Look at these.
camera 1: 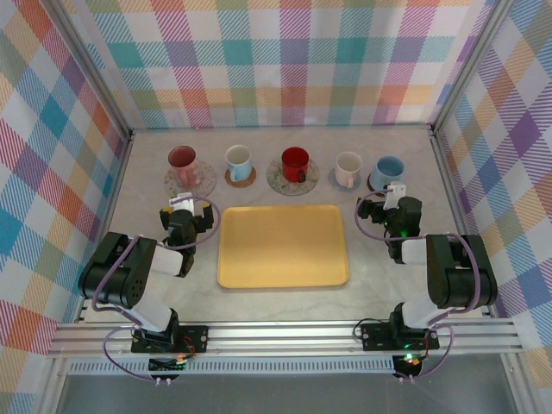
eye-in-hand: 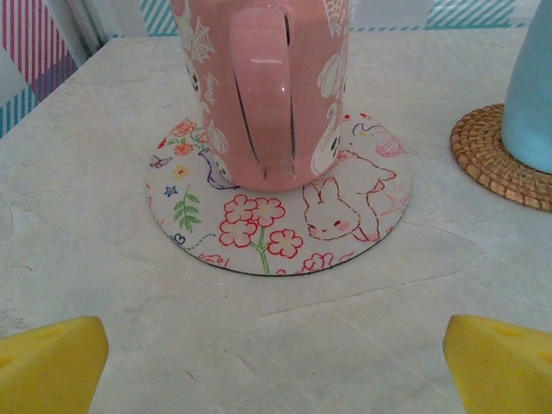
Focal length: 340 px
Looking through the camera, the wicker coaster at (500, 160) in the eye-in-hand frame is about 21 centimetres away.
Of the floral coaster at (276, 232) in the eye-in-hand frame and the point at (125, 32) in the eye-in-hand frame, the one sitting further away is the point at (125, 32) in the eye-in-hand frame.
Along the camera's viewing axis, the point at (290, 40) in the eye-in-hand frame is 14 centimetres out.
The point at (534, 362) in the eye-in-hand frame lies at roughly 7 centimetres from the camera.
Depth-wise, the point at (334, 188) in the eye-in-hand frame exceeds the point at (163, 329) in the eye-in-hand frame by 5 centimetres.
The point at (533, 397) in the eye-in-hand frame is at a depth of 6 centimetres.
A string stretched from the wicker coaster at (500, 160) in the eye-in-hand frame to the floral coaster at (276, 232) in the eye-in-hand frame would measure 15 centimetres.
